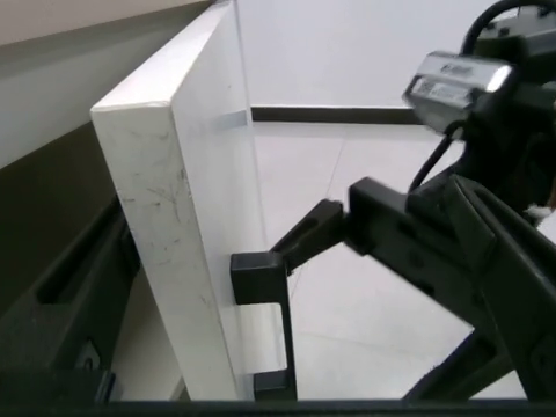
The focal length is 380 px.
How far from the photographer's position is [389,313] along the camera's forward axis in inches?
37.73

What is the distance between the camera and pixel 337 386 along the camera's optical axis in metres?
0.813

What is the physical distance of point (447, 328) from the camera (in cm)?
90.8

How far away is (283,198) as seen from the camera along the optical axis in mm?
1403

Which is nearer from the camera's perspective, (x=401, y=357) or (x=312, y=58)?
(x=401, y=357)

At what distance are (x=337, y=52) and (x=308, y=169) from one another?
52.0 cm

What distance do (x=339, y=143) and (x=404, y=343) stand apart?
1093 mm

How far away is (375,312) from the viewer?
0.962m

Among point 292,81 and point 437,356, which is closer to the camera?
point 437,356

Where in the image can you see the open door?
(180, 174)

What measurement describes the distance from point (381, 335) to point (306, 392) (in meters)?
0.230

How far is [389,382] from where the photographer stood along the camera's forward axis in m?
0.808

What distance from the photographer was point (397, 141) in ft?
5.743

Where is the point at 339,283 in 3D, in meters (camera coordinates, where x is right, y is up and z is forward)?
(0.168, -0.206, 1.050)

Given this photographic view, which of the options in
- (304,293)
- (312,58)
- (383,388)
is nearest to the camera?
(383,388)

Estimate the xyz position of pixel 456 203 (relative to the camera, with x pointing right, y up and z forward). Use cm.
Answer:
(5.7, 0.2, 12.2)

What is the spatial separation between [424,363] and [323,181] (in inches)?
32.25

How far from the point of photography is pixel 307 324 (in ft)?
3.114
